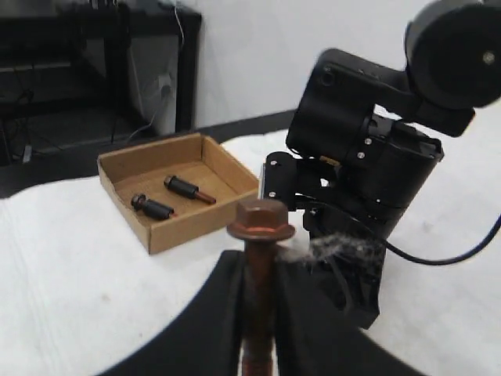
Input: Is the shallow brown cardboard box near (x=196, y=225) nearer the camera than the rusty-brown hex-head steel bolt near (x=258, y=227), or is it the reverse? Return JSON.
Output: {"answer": "rusty-brown hex-head steel bolt"}
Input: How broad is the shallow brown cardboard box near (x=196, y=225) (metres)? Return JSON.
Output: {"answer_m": 0.169}
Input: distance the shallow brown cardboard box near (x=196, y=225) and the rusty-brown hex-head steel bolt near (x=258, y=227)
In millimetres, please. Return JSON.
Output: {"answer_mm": 340}
